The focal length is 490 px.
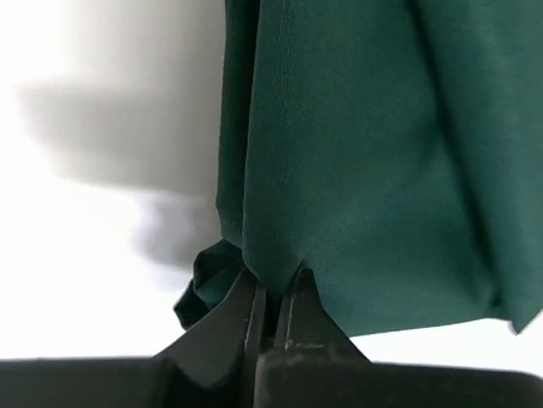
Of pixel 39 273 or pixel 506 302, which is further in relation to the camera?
pixel 506 302

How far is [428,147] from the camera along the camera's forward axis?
0.161m

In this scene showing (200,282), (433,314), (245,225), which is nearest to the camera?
(245,225)

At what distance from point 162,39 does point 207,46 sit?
1.1 centimetres

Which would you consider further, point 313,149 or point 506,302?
point 506,302

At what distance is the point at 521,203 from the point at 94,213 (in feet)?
0.480

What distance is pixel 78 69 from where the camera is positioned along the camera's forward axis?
0.379 feet

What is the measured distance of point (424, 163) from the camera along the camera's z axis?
16.3 cm

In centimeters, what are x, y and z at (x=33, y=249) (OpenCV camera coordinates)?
(-6.7, 1.3, 14.1)

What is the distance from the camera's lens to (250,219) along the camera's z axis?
0.418ft

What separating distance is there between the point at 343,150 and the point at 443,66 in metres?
0.037

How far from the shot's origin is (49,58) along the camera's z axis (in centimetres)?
11.2

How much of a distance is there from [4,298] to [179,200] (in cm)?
5.9

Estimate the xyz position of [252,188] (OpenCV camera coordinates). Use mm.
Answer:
(-5, -4, 127)

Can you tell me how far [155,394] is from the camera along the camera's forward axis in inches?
1.56

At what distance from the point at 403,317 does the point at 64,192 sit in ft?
0.449

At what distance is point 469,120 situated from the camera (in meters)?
0.152

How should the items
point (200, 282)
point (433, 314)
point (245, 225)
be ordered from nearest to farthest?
point (245, 225)
point (200, 282)
point (433, 314)

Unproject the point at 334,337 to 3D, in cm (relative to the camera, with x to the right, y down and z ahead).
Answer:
(1.2, 2.5, 8.9)

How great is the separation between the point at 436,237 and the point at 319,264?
54 mm

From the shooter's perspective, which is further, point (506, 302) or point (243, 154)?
point (506, 302)

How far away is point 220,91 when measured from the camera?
13.3cm

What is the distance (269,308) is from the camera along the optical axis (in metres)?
0.113
